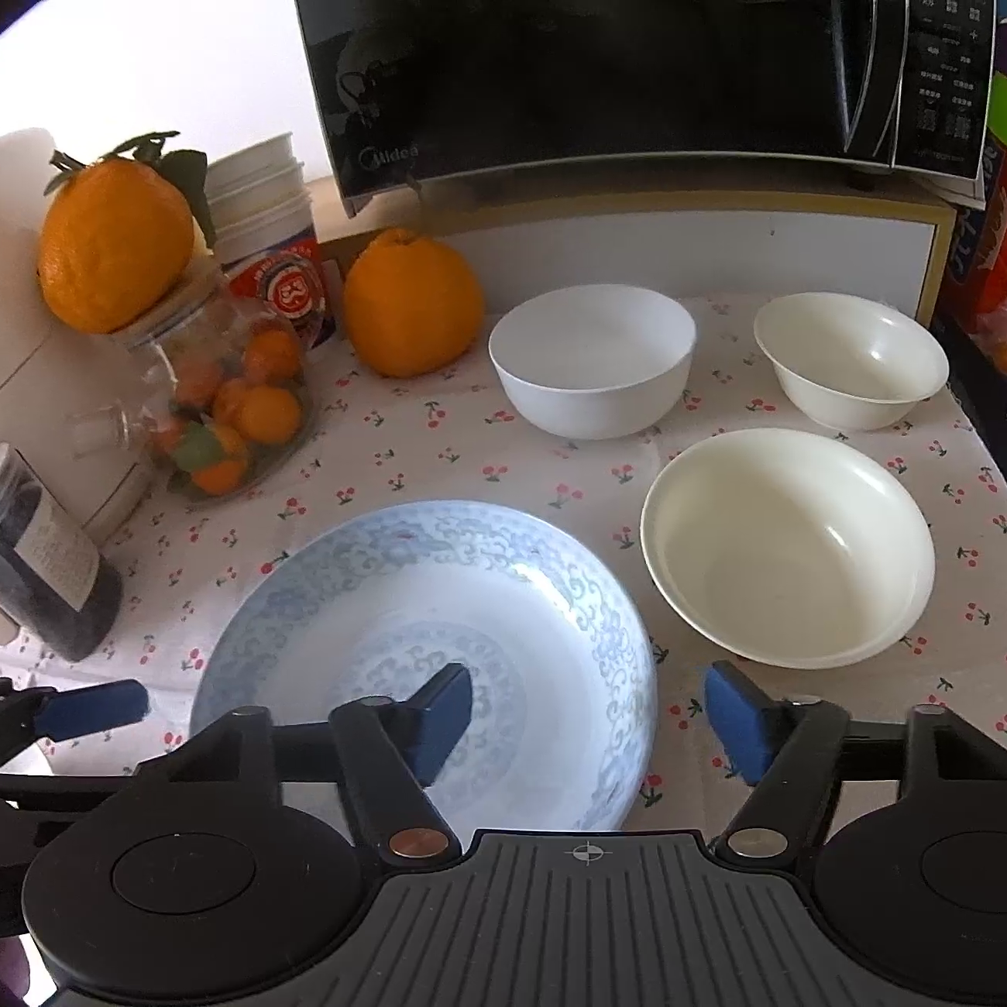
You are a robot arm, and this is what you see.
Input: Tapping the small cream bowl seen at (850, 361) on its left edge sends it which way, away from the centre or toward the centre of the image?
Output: away from the centre
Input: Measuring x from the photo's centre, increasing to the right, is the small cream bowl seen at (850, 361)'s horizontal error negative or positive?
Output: positive
